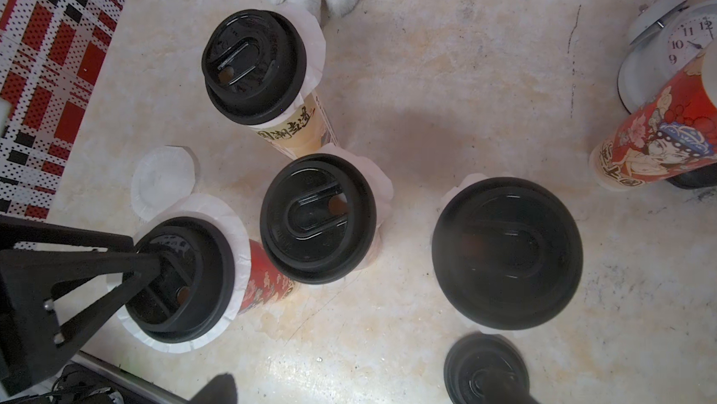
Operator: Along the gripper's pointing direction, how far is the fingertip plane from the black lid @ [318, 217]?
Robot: Roughly 12.0 cm.
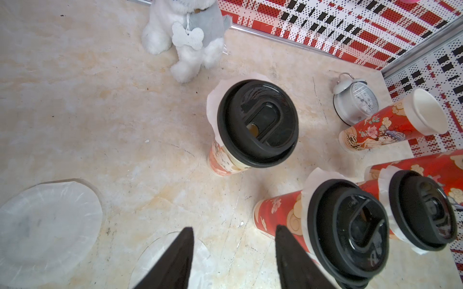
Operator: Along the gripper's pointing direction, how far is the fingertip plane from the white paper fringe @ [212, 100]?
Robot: Roughly 10.5 cm.
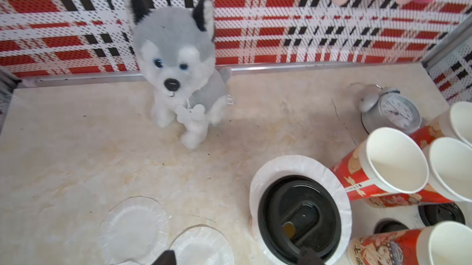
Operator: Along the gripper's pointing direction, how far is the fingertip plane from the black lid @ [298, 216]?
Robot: Roughly 8.4 cm.
